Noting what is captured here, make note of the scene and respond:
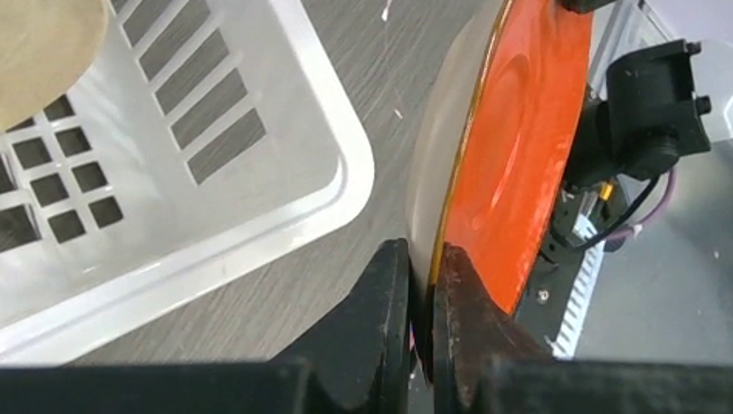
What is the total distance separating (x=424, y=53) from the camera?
529mm

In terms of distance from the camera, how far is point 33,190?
0.336m

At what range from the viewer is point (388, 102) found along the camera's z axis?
495 millimetres

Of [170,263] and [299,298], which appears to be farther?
[299,298]

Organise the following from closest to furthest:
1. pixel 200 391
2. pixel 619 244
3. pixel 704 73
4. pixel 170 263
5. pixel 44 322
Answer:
1. pixel 200 391
2. pixel 44 322
3. pixel 170 263
4. pixel 704 73
5. pixel 619 244

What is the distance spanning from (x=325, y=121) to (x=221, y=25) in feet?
0.239

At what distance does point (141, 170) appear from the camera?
1.212ft

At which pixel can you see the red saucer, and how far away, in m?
(528, 113), 0.165 m

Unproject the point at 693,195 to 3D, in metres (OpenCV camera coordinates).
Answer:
(0.359, -0.012, 0.702)

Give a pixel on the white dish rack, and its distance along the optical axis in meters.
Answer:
(300, 127), 0.286 meters

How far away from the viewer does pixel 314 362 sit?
82 mm

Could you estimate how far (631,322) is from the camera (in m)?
0.584

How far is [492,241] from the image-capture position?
16.7 cm

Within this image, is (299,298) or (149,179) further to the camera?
(299,298)

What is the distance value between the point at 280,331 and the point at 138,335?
0.080 meters

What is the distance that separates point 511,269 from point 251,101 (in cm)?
16.6

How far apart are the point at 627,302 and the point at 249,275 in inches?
14.10

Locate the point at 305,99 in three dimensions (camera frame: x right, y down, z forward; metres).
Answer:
(-0.025, -0.045, 0.279)

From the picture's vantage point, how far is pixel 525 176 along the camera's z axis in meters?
0.173
